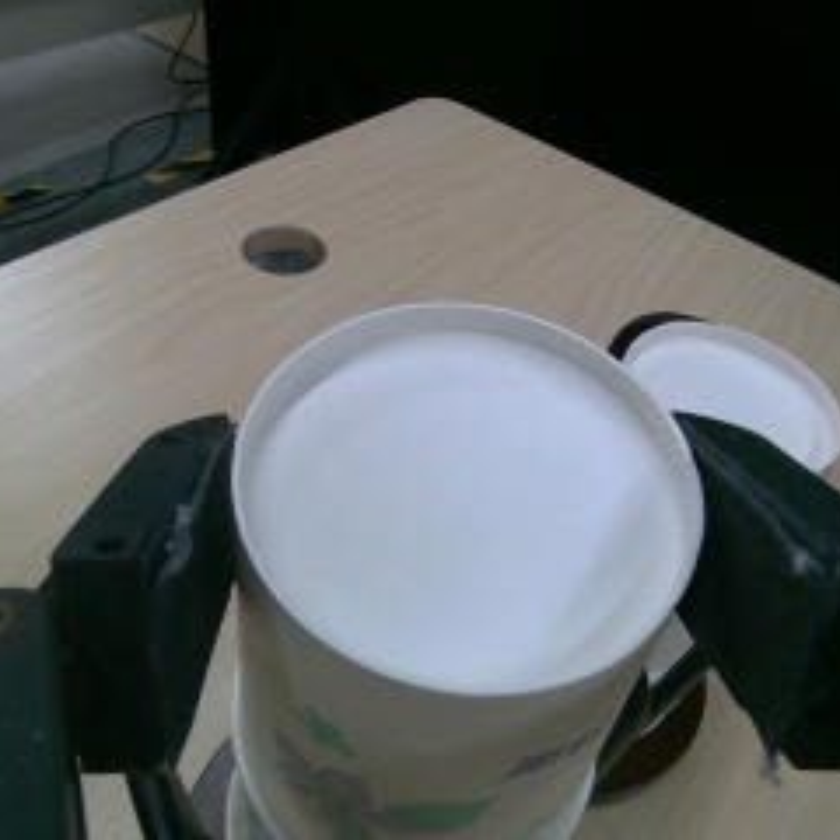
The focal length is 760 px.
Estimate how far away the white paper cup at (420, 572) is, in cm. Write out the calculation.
Real span ≈ 4.7 cm
Opposite edges: (239, 572), (691, 572)
Span in the image = 691 − 239 = 452 px
Depth = focal length × real span ÷ span in the image = 760 × 4.7 ÷ 452 = 7.9 cm
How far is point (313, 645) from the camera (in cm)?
7.4
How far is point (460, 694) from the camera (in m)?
0.070
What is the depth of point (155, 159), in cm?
177.4
